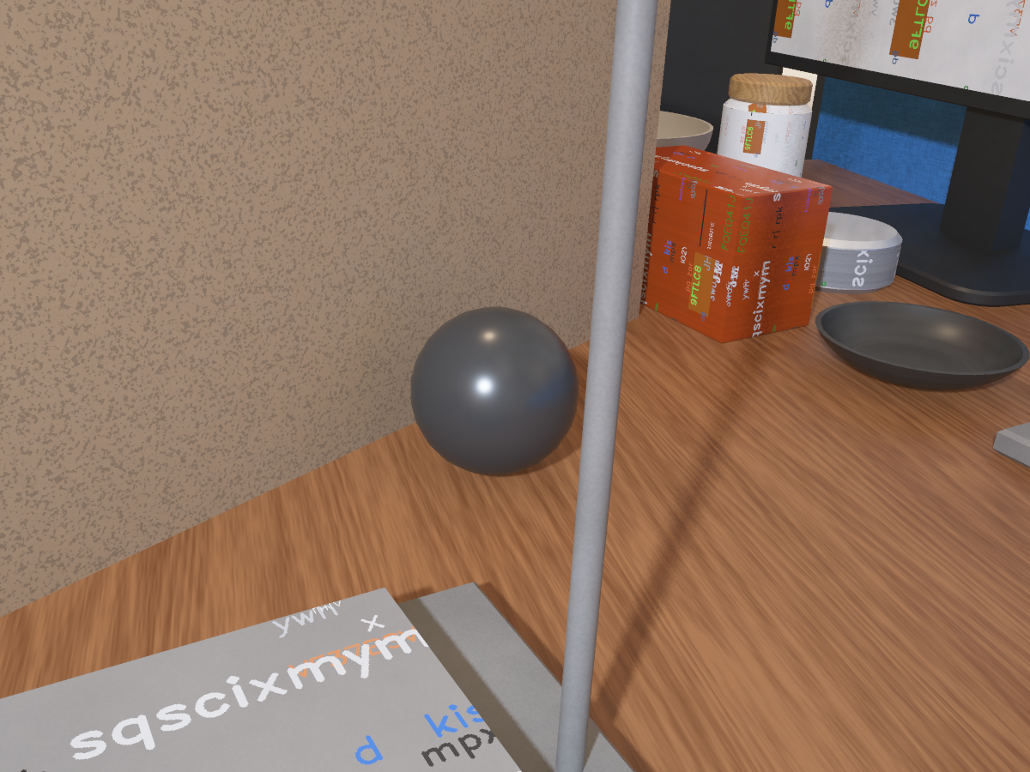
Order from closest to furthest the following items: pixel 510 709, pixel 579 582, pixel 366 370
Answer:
pixel 579 582 < pixel 510 709 < pixel 366 370

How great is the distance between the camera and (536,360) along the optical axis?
36.0cm

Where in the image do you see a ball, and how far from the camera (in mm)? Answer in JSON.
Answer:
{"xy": [494, 390], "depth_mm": 354}

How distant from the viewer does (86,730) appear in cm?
22.5

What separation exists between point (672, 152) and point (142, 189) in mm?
387

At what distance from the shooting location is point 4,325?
0.274m

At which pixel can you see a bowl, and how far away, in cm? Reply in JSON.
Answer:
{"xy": [920, 345], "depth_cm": 53.7}

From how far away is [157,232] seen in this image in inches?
11.98

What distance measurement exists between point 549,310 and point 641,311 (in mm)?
104

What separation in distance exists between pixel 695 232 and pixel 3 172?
1.201 feet

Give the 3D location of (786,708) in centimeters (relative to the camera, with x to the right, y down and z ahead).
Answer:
(7.7, 9.2, 27.8)

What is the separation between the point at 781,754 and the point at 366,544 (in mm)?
155

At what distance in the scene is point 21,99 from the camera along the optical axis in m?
0.260

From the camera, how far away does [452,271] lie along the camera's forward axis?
1.392ft

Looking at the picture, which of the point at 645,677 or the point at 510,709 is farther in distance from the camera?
the point at 645,677

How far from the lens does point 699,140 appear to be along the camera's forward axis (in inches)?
33.14

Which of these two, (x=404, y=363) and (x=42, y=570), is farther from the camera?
(x=404, y=363)

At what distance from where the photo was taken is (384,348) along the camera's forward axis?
1.325 ft

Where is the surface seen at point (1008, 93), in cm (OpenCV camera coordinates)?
(33.7, -19.9, 66.5)
